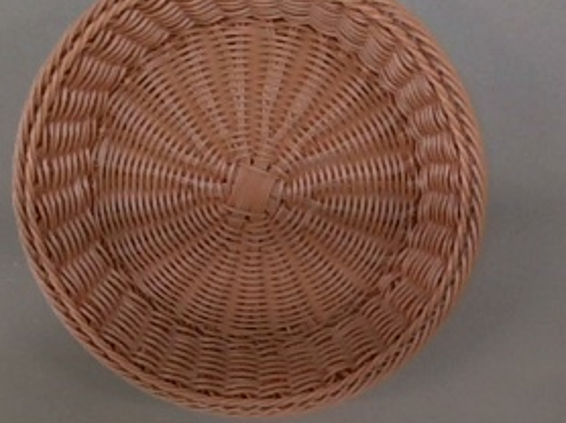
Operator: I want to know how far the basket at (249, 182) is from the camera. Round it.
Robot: 53 centimetres
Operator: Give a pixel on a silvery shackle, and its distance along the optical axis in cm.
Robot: I can't answer that: there isn't a silvery shackle in the photo.
